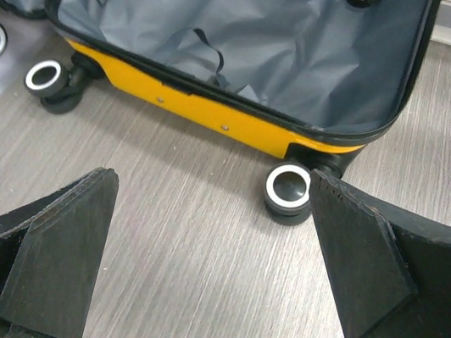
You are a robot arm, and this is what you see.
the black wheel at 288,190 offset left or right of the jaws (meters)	0.073 right
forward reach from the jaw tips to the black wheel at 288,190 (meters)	0.089
